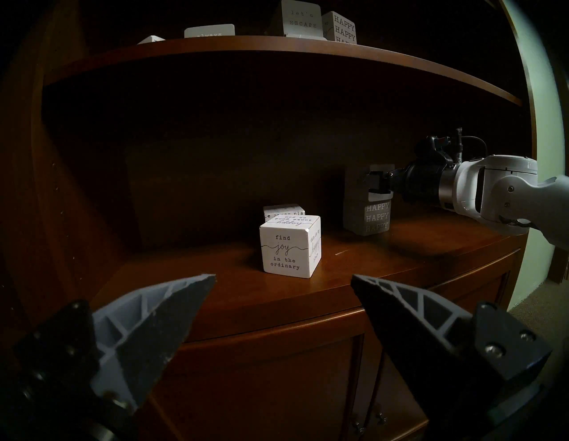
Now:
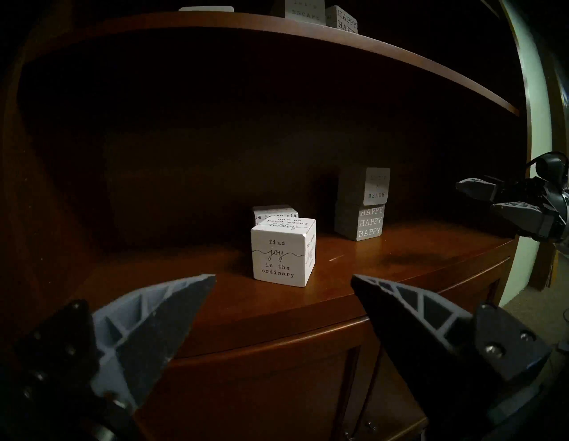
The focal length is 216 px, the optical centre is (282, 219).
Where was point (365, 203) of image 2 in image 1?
[371, 199]
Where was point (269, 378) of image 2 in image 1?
[278, 363]
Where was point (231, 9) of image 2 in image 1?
[232, 29]
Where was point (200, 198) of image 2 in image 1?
[215, 201]
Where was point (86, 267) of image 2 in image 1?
[113, 265]
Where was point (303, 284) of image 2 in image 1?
[308, 275]
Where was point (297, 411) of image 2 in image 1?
[307, 398]
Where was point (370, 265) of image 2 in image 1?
[374, 258]
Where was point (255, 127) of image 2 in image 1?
[263, 132]
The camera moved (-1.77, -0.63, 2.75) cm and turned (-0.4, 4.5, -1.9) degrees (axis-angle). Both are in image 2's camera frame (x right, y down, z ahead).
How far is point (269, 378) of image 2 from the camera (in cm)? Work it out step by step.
Same point in image 1: (278, 363)
Lens distortion: too large to triangulate
Depth by eye: about 26.0 cm
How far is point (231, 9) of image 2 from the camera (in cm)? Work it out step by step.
Same point in image 1: (232, 29)
Lens distortion: too large to triangulate
Depth by eye: about 24.2 cm
